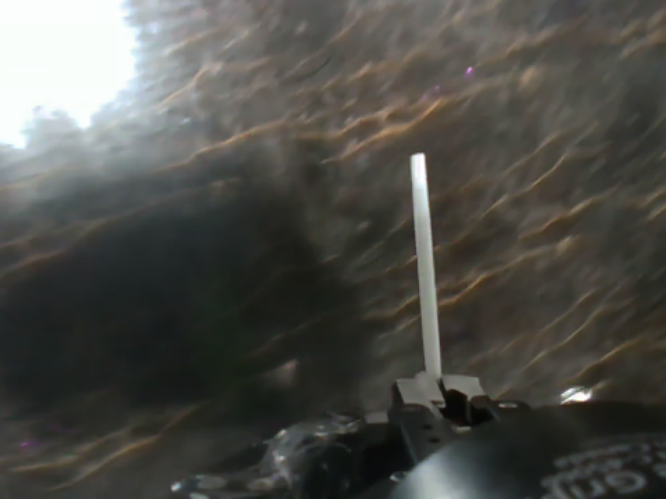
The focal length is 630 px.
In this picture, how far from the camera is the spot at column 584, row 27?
0.504 m

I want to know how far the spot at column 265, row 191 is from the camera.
0.439 m

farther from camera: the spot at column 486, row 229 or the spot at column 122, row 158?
The spot at column 486, row 229

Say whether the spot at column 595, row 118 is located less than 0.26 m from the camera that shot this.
No

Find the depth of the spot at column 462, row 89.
0.476 m

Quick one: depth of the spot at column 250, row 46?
0.416 m

